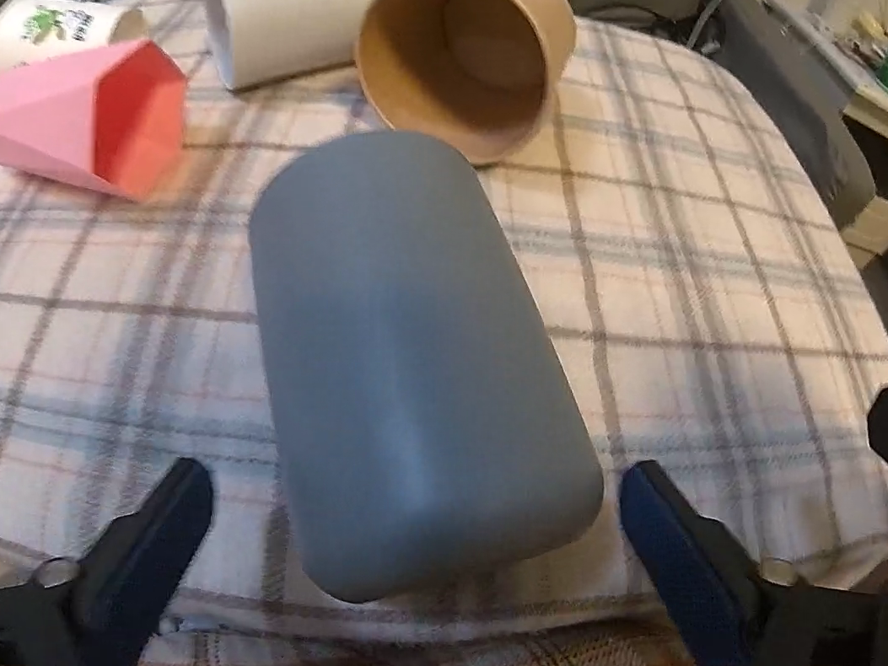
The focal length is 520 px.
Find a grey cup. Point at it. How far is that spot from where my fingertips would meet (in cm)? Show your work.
Where the fingertips would meet: pixel (415, 454), depth ≈ 13.1 cm
Grey cup: pixel (411, 358), depth ≈ 9.8 cm
Forward = object depth - fingertip depth = 9.8 - 13.1 = -3.3 cm
Right of the fingertips ≈ -0.1 cm
Down from the fingertips ≈ -2.7 cm
Distance = √(forward² + right² + down²) = √((-3.3)² + (-0.1)² + (-2.7)²) = 4.3 cm
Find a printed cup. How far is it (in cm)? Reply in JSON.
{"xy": [49, 34], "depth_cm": 18.5}
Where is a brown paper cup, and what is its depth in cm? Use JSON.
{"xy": [466, 59], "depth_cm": 25.9}
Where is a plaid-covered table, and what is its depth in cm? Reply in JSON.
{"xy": [690, 265], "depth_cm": 20.7}
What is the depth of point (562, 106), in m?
0.264
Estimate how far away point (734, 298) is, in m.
0.201
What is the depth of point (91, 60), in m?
0.156
